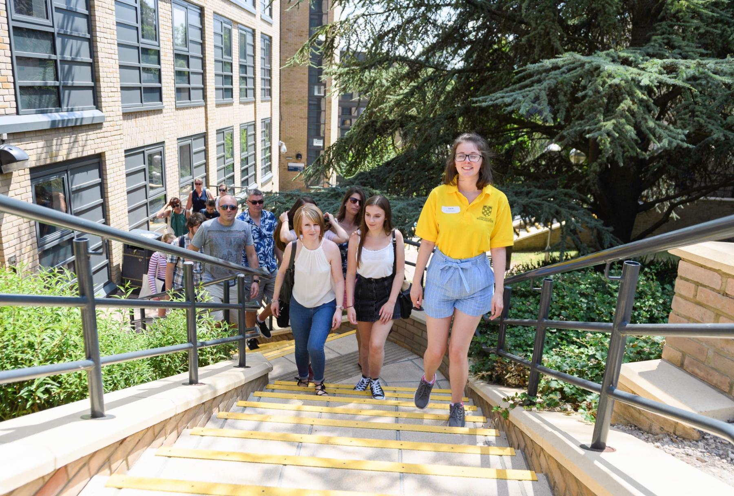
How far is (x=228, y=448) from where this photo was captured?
3023 mm

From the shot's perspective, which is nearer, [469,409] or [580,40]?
[469,409]

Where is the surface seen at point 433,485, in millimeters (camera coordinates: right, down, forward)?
(323, 1159, 2635)

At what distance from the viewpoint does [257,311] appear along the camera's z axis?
677cm

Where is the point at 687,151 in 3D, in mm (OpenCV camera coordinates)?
(4772, -1429, 8031)

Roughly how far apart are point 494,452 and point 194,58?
49.4 ft

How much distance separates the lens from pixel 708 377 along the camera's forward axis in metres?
2.81

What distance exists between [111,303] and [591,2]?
281 inches

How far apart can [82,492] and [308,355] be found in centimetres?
255

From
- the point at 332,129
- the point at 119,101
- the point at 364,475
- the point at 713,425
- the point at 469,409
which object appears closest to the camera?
the point at 713,425

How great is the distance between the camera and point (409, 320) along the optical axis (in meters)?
6.42

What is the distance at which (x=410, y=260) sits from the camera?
17500 millimetres

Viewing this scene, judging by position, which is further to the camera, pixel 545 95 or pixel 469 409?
pixel 545 95

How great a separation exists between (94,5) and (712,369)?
1079cm

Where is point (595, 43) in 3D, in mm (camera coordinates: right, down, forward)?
(3536, -3170, 8352)

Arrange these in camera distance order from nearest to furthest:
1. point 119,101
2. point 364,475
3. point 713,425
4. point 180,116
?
point 713,425
point 364,475
point 119,101
point 180,116

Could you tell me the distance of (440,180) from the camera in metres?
8.82

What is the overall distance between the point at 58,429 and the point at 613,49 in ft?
24.3

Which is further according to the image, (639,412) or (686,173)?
(686,173)

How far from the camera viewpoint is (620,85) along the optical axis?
5.86 meters

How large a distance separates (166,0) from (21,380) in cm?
1334

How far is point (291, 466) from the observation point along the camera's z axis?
9.03 feet

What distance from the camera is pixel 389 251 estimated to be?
423cm
